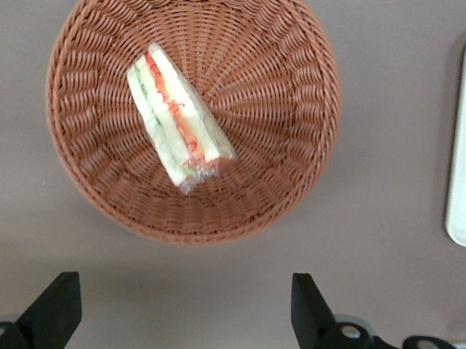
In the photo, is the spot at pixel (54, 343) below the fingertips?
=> Yes
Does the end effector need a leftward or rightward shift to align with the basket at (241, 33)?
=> Right
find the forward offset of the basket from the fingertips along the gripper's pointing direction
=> Roughly 23.6 cm
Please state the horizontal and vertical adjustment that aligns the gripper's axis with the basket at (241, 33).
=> 4.0 cm right, 14.9 cm up
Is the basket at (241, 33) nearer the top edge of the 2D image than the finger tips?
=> Yes
